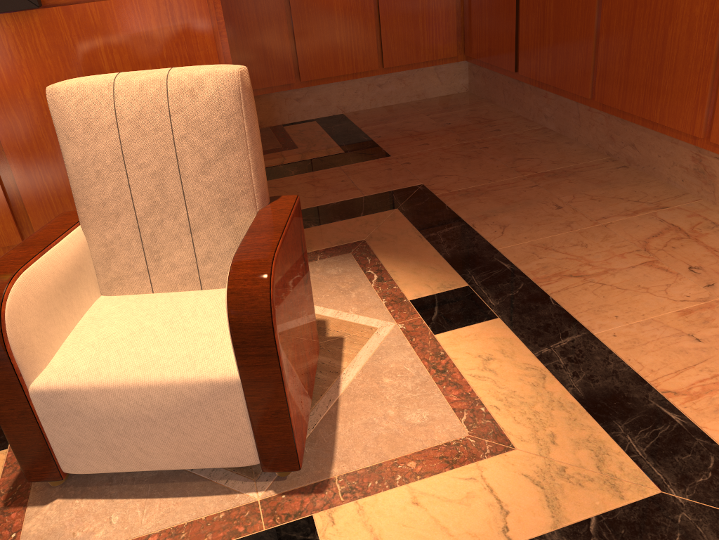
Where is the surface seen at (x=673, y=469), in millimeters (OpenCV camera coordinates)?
(775, 552, 1534)

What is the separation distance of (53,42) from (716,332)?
2.31 metres

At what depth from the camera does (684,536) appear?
54.1 inches

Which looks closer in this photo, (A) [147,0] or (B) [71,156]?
(B) [71,156]

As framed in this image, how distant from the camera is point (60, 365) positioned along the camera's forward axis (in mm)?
1538

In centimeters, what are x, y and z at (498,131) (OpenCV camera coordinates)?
(88, -72, 396)

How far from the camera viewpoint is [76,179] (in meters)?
1.72

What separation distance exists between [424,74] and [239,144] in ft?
11.0

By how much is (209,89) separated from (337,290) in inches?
41.1

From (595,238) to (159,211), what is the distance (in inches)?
70.0

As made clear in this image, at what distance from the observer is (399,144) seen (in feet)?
12.9

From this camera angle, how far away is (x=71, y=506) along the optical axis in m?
1.61

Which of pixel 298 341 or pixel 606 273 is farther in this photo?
pixel 606 273

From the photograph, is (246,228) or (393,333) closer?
(246,228)

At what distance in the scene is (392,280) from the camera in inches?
97.0

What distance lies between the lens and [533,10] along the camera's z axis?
12.2 feet

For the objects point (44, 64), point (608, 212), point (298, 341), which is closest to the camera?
point (298, 341)

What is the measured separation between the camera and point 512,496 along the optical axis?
1.51 m

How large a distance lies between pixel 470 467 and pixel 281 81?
3407 mm

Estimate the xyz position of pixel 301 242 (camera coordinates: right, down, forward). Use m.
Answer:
(-0.17, -0.01, 1.82)

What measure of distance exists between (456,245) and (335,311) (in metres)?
0.67

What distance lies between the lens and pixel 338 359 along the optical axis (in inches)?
80.7

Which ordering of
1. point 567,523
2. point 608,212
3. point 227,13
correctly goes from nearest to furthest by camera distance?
point 567,523 < point 608,212 < point 227,13
